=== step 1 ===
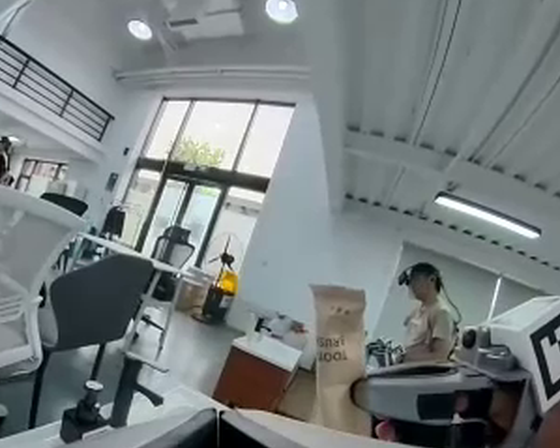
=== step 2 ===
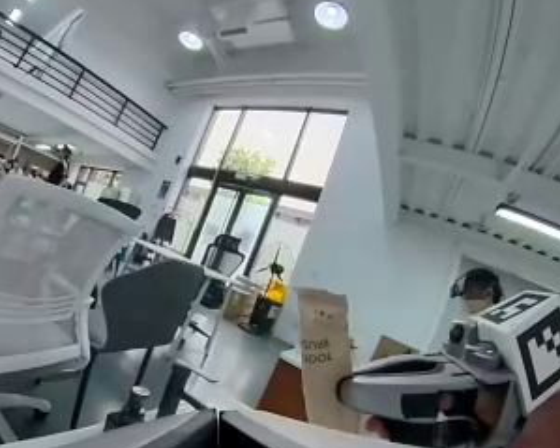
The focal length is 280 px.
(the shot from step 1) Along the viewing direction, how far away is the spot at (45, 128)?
4.15 metres

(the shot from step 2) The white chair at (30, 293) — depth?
0.52 metres

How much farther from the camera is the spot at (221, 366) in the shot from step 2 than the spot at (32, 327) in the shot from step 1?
1.65 metres

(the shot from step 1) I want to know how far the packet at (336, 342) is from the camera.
0.20 metres

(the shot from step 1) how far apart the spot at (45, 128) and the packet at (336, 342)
6.18 metres

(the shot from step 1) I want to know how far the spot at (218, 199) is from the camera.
5.14 metres

